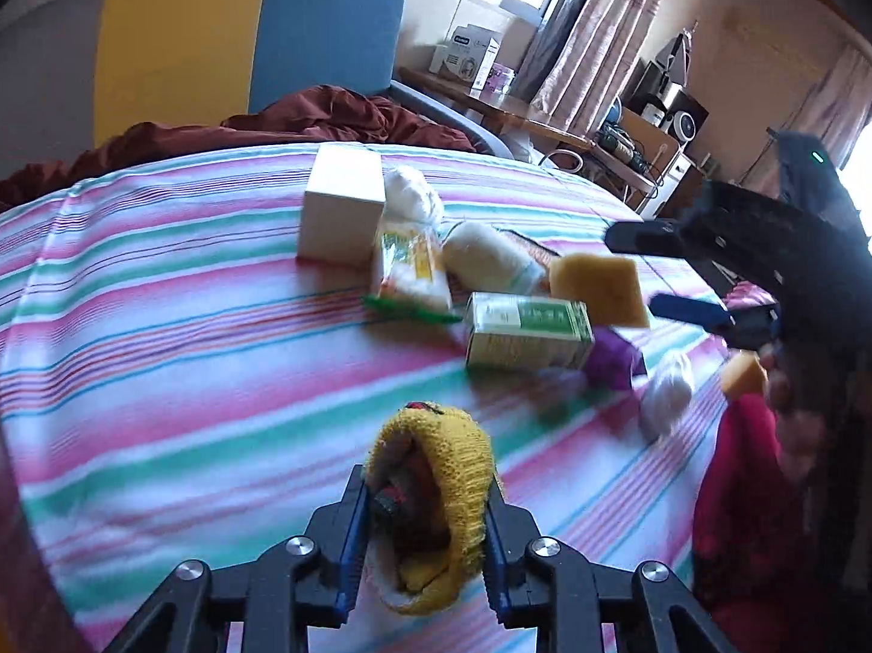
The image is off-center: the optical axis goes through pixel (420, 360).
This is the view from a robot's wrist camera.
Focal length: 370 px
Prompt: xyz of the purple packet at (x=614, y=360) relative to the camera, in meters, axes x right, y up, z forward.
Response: (0.125, 0.011, 0.214)

